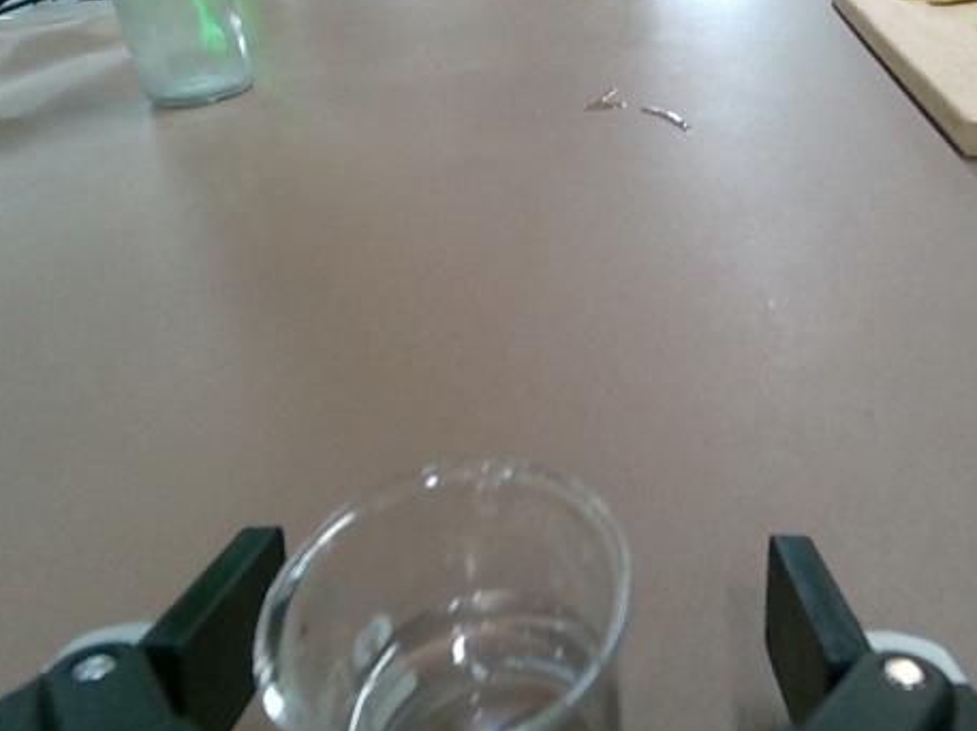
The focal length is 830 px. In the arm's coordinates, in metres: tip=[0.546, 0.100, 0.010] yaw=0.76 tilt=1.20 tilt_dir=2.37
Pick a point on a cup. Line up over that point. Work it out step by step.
Cup: pixel (445, 631)
Going straight down, the gripper lands at: (542, 596)
Offset right in the image ≈ -0.020 m
Offset up in the image ≈ -0.008 m
Image right, in the arm's axes = (cos(yaw), sin(yaw)) = (cos(0.76), sin(0.76)) = (0.725, 0.689)
Image up, in the arm's axes = (-sin(yaw), cos(yaw)) = (-0.689, 0.725)
Move = offset right × image right + offset up × image up = -0.020 × (0.725, 0.689) + (-0.008) × (-0.689, 0.725) = (-0.009, -0.020) m
Target = tip + move = (0.546, 0.100) + (-0.009, -0.020) = (0.537, 0.080) m
Distance to move = √((-0.009)² + (-0.020)²) = 0.022 m
Lined up already (within 0.02 m)? 0.022 ≥ 0.02, so no
